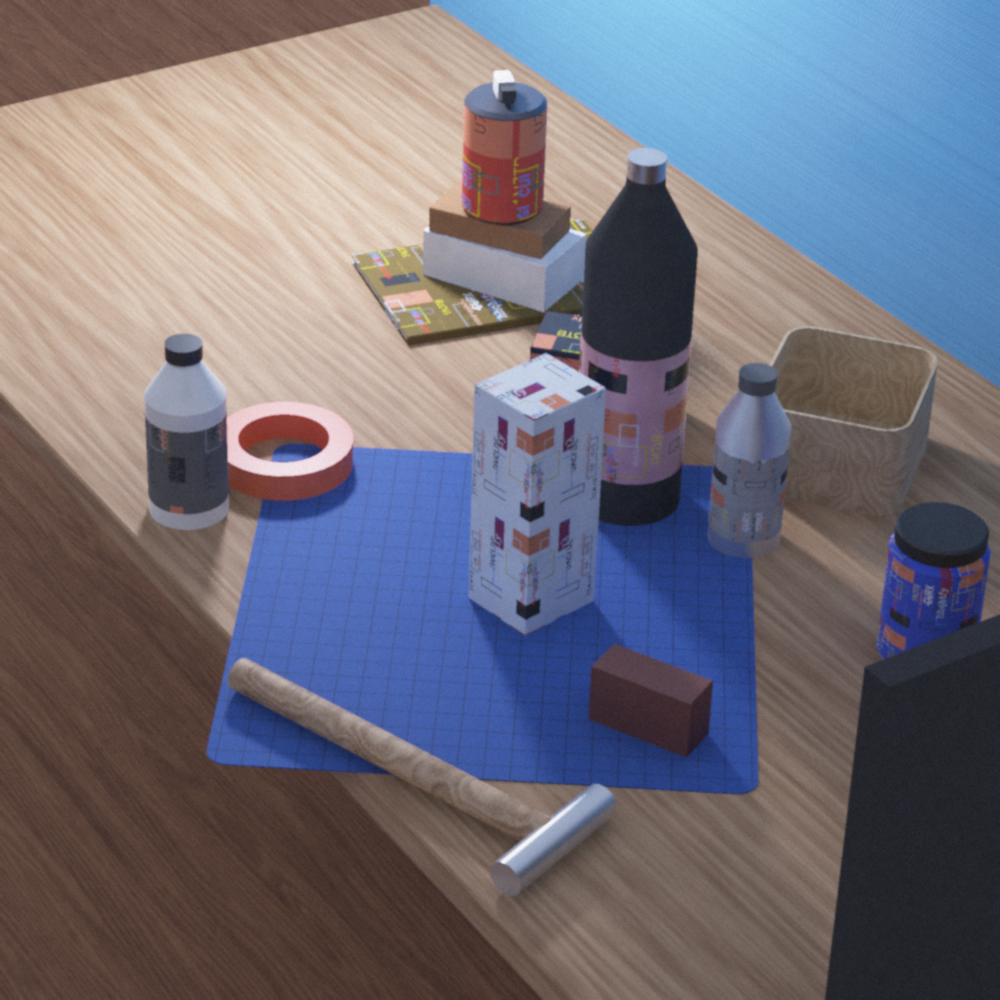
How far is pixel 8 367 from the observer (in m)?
2.59

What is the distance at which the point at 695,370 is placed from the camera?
8.584 ft

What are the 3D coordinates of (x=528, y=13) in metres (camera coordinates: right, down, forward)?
(0.030, -0.508, 3.098)

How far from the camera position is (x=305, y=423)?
248.9 cm

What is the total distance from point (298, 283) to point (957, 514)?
761 mm

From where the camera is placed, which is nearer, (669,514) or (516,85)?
(669,514)

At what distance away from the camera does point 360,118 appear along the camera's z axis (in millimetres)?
3015

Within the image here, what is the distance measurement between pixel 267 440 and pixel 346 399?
9.4cm

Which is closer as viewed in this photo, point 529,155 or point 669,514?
point 669,514

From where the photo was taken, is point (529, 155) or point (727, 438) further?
point (529, 155)

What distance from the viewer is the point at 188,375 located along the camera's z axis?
2.33 metres

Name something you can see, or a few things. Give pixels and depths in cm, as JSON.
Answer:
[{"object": "box", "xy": [535, 492], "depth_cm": 220.5}]

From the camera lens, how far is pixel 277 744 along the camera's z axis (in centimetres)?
215.4

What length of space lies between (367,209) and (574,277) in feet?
0.83

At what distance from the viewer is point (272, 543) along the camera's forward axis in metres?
2.37

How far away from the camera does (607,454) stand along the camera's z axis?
2.37m

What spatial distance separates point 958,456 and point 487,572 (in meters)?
0.47

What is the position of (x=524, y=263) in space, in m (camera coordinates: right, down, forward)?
(0.022, -0.212, 2.660)
